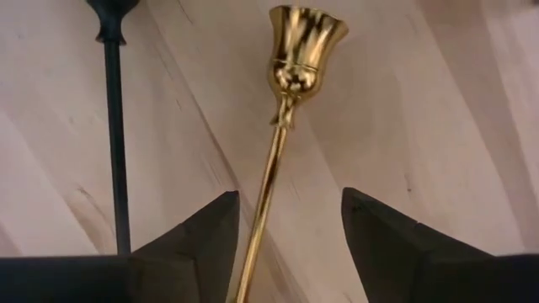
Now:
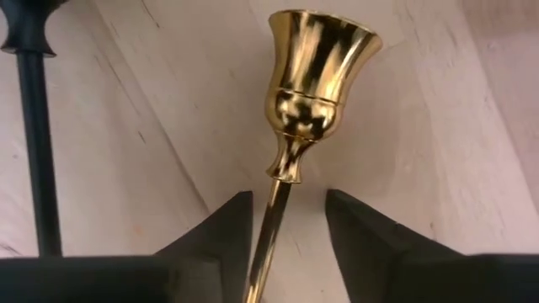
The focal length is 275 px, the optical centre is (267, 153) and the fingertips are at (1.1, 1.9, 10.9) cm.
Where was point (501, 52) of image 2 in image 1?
[454, 37]
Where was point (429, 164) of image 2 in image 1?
[401, 122]
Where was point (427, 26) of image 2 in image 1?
[393, 20]
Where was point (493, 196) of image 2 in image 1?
[456, 149]
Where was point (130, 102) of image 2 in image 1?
[171, 79]
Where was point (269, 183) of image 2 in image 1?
[272, 131]
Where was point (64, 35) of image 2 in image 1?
[129, 32]
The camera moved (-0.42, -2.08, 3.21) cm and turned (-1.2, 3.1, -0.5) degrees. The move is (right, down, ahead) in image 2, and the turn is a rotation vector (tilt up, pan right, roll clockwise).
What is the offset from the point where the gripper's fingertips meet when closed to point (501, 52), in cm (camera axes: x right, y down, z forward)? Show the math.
In image 1: (454, 37)
Lens distortion: small
Without the rotation = (454, 37) rotated by (1.2, -3.1, 0.5) degrees = (435, 36)
Parallax in x = 435 − 501 = -66 px
Pixels from centre = 435 − 267 = 168 px
Depth = (focal length × move right − pixels from centre × move ahead) ÷ parallax = (275 × (-0.42) − 168 × 3.21) ÷ (-66) = (-115.5 − 539.28) ÷ (-66) = -654.78 ÷ (-66) = 9.9 cm
Right of the camera ≈ 8.6 cm
Down from the camera ≈ -3.7 cm
Offset = (right, down, depth) − fingertips = (8.6, -3.7, 9.9) − (1.1, 1.9, 10.9) = (7.5, -5.6, -1.0) cm
Between the fingers? no
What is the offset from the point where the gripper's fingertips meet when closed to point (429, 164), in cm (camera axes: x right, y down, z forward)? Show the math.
In image 1: (401, 122)
Lens distortion: small
Without the rotation = (401, 122) rotated by (1.2, -3.1, 0.5) degrees = (384, 118)
Parallax in y = 118 − 164 = -46 px
Pixels from centre = 118 − 153 = -35 px
Depth = (focal length × move down − pixels from centre × move ahead) ÷ parallax = (275 × (-2.08) − (-35) × 3.21) ÷ (-46) = (-572 − (-112.35)) ÷ (-46) = -459.65 ÷ (-46) = 10.0 cm
Right of the camera = (x − centre x) × depth ÷ focal length = (429 − 267) × 10.0 ÷ 275 = 5.9 cm
Down from the camera = (y − centre y) × depth ÷ focal length = (164 − 153) × 10.0 ÷ 275 = 0.4 cm
Offset = (right, down, depth) − fingertips = (5.9, 0.4, 10.0) − (1.1, 1.9, 10.9) = (4.8, -1.5, -0.9) cm
Between the fingers? maybe
